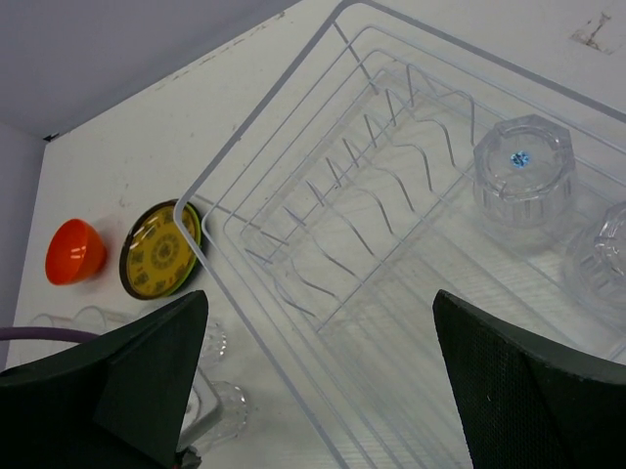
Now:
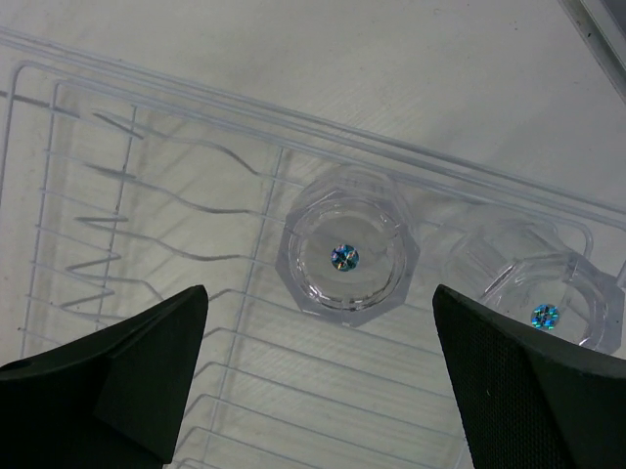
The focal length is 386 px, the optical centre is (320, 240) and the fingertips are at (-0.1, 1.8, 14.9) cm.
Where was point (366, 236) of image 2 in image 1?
[538, 148]
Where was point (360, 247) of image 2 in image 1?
[532, 154]
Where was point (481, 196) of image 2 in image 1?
out of view
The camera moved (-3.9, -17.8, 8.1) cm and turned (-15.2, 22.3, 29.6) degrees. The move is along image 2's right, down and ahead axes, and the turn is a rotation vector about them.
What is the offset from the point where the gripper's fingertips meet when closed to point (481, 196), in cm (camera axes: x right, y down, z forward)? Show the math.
Match in image 1: out of view, so can't triangulate
Depth by eye ≈ 26.9 cm
Right of the camera = (x - centre x) * depth / focal length = (481 - 320) * 26.9 / 386 = 11.2 cm
Down from the camera = (y - centre y) * depth / focal length = (196 - 240) * 26.9 / 386 = -3.1 cm
From the fingertips = (right, down, depth) - fingertips = (11.2, -3.1, 26.9) - (-0.1, 1.8, 14.9) = (11.3, -4.9, 12.0) cm
Between the fingers? no
